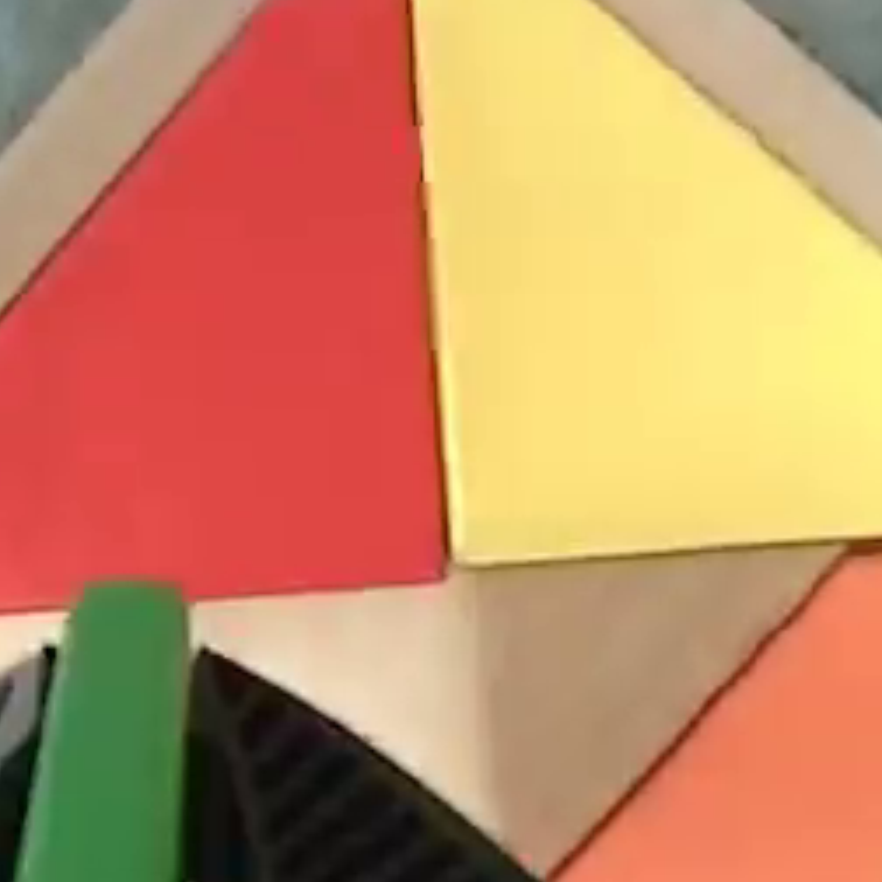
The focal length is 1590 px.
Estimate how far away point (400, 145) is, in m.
0.144
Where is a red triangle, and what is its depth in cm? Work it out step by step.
Location: (166, 362)
Edge pixels: (63, 243), (442, 564)
Apparent size = sqrt((442 - 63)**2 + (564 - 243)**2) = 497 px
True size ~ 4.6 cm
Depth = focal length * true size / apparent size = 1590 * 4.6 / 497 = 14.7 cm
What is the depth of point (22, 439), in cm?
14.7
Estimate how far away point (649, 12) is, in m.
0.142
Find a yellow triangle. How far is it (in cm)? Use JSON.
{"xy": [673, 327], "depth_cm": 14.5}
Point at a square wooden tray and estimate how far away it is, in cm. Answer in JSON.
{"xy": [36, 204], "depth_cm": 14.5}
